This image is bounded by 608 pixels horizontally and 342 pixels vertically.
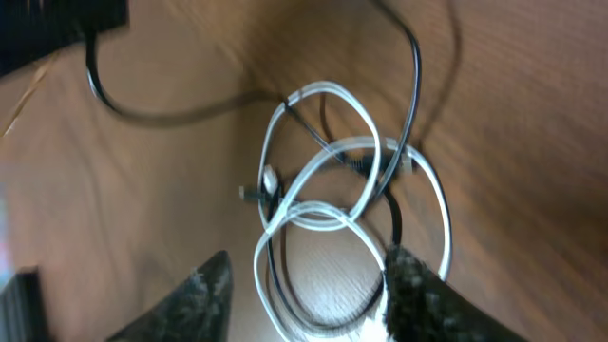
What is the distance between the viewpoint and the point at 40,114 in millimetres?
554

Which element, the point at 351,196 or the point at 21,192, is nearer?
the point at 351,196

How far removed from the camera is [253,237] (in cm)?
25.9

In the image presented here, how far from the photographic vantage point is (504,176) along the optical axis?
18.2 cm

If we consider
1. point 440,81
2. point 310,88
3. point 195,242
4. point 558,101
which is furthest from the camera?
point 195,242

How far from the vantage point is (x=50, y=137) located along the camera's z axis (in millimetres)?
507

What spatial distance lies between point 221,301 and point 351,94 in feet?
0.662

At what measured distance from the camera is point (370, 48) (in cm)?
24.9

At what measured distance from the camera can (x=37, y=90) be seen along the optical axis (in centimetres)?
58.8

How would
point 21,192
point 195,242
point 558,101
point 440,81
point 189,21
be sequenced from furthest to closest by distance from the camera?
1. point 21,192
2. point 189,21
3. point 195,242
4. point 440,81
5. point 558,101

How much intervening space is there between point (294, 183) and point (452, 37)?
0.519 ft

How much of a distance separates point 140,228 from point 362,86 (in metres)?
0.275

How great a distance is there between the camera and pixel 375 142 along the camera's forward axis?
0.222m

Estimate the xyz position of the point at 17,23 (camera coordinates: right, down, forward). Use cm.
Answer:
(-10.7, -5.5, 11.6)

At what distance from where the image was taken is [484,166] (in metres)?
0.189

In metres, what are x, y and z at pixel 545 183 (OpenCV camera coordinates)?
(0.138, 0.008, 0.172)

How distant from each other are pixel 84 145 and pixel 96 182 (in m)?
0.080

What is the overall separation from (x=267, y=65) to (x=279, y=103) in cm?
4.8

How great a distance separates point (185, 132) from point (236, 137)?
0.074m

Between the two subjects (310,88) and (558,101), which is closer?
(558,101)

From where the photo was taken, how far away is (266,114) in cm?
28.5

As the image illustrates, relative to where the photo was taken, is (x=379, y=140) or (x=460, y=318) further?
(x=379, y=140)

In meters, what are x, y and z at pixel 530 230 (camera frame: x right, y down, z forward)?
(0.127, 0.034, 0.170)
